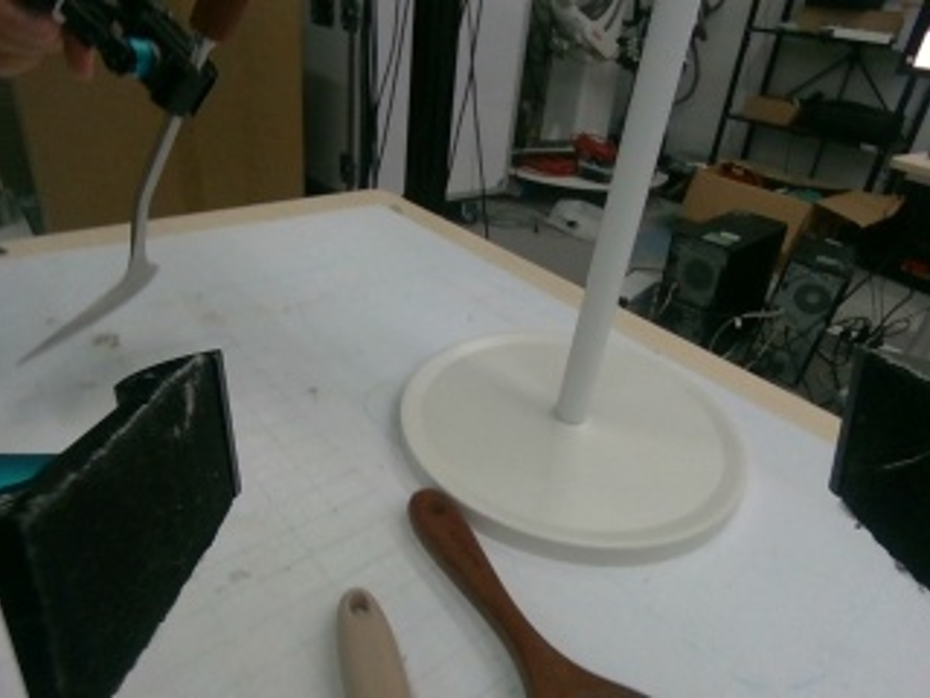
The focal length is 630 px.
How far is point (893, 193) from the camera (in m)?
2.467
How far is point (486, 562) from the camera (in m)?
0.281
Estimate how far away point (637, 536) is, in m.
0.305
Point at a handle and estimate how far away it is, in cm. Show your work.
Pixel: (373, 670)
Opposite edges: (338, 650), (392, 640)
Apparent span = sqrt((392 - 338)**2 + (650 - 640)**2) = 55 px
True span ~ 2.1 cm
Distance = focal length * true span / apparent span = 630 * 2.1 / 55 = 24.1 cm
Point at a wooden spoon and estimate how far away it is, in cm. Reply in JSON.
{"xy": [440, 539], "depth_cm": 29.2}
